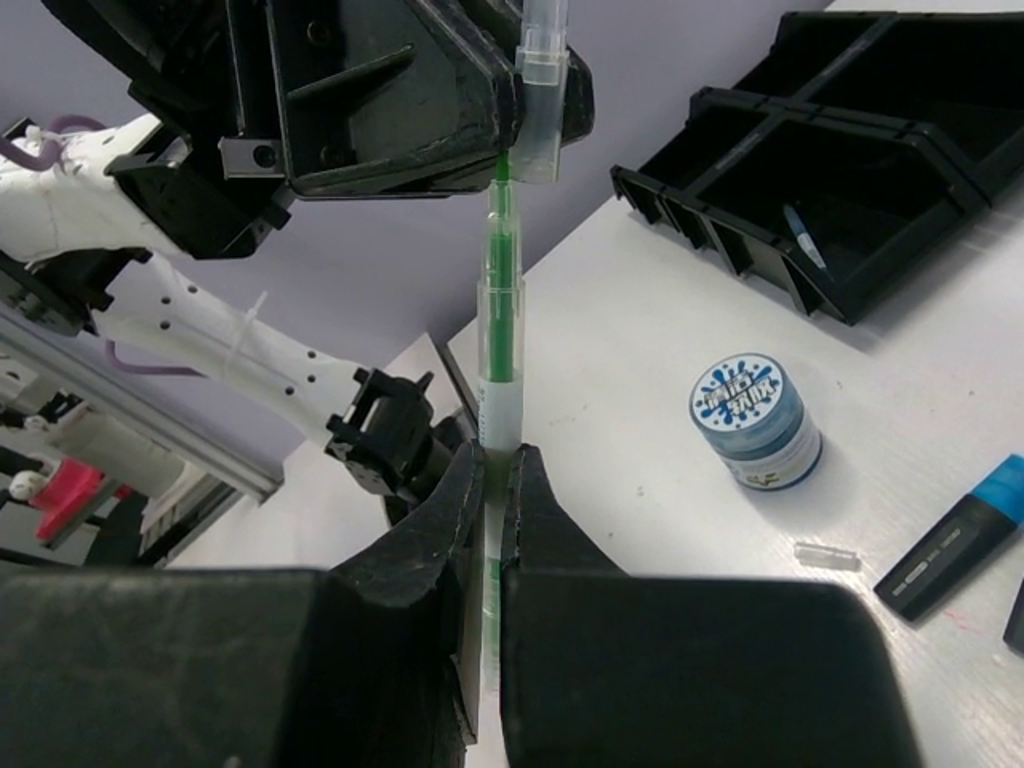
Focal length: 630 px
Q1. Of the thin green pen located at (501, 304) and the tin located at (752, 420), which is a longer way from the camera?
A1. Farther: the tin

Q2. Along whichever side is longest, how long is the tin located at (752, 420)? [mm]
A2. 92 millimeters or so.

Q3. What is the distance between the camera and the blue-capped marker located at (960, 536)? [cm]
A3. Depth: 32.0 centimeters.

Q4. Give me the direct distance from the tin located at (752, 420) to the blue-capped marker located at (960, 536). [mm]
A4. ~119 millimeters

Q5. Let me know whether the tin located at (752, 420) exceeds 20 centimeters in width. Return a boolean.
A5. false

